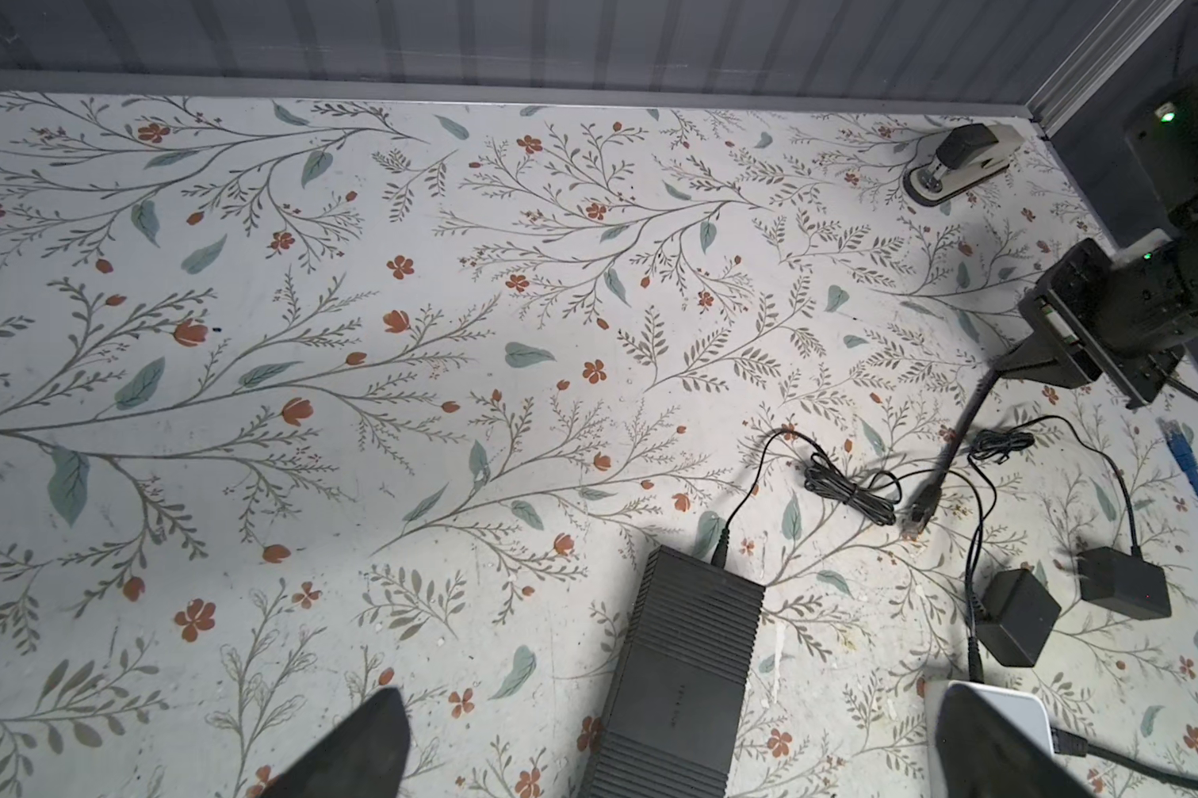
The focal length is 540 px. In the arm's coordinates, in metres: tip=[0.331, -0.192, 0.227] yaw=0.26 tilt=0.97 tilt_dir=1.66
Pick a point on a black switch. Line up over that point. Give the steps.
Black switch: pixel (685, 660)
Where the gripper would land: (566, 717)
Offset right in the picture ≈ 0.057 m
Offset up in the picture ≈ 0.025 m
Picture right, in the arm's axes = (cos(yaw), sin(yaw)) = (cos(0.26), sin(0.26)) = (0.966, 0.257)
Picture up, in the arm's axes = (-sin(yaw), cos(yaw)) = (-0.257, 0.966)
Move = offset right × picture right + offset up × picture up = 0.057 × (0.966, 0.257) + 0.025 × (-0.257, 0.966) = (0.049, 0.039) m
Goal = tip + move = (0.331, -0.192) + (0.049, 0.039) = (0.380, -0.153) m
Length of the move = √(0.049² + 0.039²) = 0.063 m
Lined up before moving (within 0.02 m)? 0.063 ≥ 0.02, so no
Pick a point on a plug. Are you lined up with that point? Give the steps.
Plug: pixel (919, 513)
Where the gripper would land: (566, 717)
Offset right in the picture ≈ 0.239 m
Offset up in the picture ≈ 0.119 m
Picture right, in the arm's axes = (cos(yaw), sin(yaw)) = (cos(0.26), sin(0.26)) = (0.966, 0.257)
Picture up, in the arm's axes = (-sin(yaw), cos(yaw)) = (-0.257, 0.966)
Move = offset right × picture right + offset up × picture up = 0.239 × (0.966, 0.257) + 0.119 × (-0.257, 0.966) = (0.200, 0.176) m
Goal = tip + move = (0.331, -0.192) + (0.200, 0.176) = (0.531, -0.016) m
Length of the move = √(0.200² + 0.176²) = 0.266 m
Lined up (within 0.02 m)? 0.266 ≥ 0.02, so no
